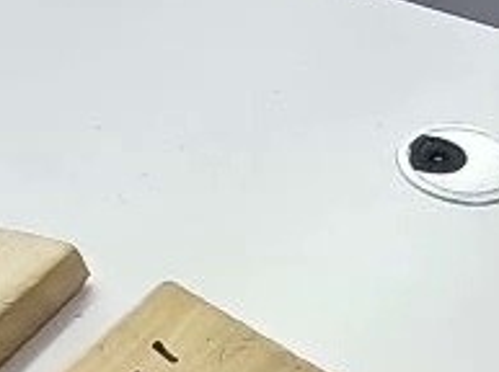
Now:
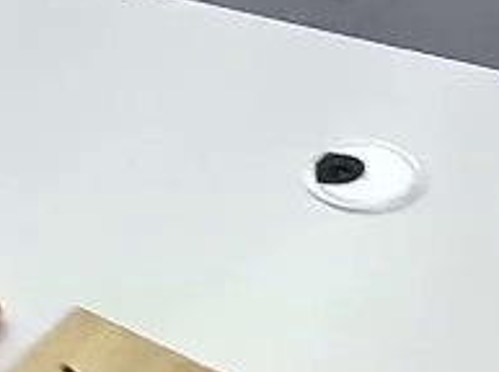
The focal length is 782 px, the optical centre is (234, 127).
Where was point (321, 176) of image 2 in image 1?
[416, 162]
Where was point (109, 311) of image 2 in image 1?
[201, 289]
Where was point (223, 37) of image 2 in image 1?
[314, 6]
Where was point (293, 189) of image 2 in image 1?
[386, 174]
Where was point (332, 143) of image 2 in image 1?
[426, 126]
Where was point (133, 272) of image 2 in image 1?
[219, 249]
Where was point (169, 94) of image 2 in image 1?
[257, 62]
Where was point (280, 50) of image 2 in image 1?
[374, 24]
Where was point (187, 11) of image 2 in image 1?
out of view
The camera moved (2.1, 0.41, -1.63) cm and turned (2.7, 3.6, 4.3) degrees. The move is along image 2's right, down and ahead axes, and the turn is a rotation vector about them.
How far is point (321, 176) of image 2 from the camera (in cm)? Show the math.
Match in image 1: (416, 162)
Lens distortion: small
Corrected for the turn = (416, 162) rotated by (-2.7, -3.6, -4.3) degrees = (369, 187)
Disparity in x = 369 - 321 = 48 px
Pixels from centre = 369 - 234 = 135 px
Depth = (focal length × move right - pixels from centre × move ahead) / disparity = (782 × 2.1 - 135 × (-1.63)) / 48 = (1642.2 - (-220.05)) / 48 = 1862.25 / 48 = 38.8 cm
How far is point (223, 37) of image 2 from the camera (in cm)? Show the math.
Match in image 1: (314, 6)
Lens distortion: small
Corrected for the turn = (314, 6) rotated by (-2.7, -3.6, -4.3) degrees = (256, 40)
Disparity in x = 256 - 223 = 33 px
Pixels from centre = 256 - 234 = 22 px
Depth = (focal length × move right - pixels from centre × move ahead) / disparity = (782 × 2.1 - 22 × (-1.63)) / 33 = (1642.2 - (-35.86)) / 33 = 1678.06 / 33 = 50.9 cm
